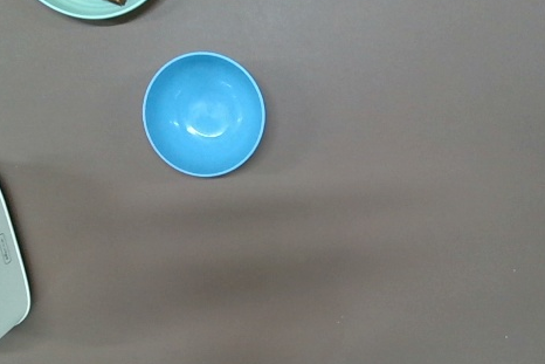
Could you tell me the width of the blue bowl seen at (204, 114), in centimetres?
13.7

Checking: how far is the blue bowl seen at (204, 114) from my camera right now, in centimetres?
53.6

